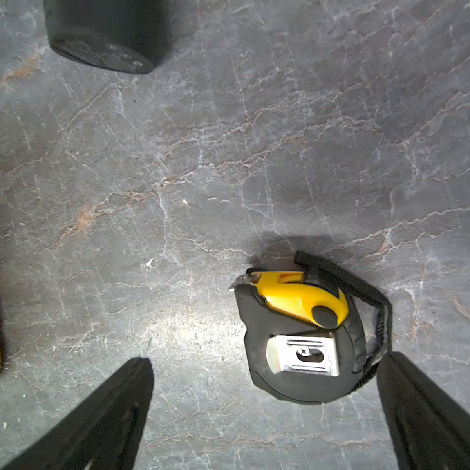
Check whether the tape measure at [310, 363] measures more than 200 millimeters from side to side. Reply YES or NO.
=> NO
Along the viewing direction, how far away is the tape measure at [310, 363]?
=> The depth is 5.1 inches.
